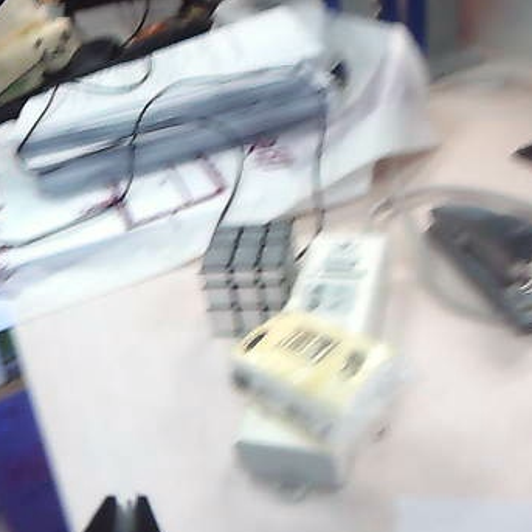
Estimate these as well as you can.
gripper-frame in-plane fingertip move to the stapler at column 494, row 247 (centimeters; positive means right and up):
19.6, -16.4
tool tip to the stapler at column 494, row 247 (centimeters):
41.1
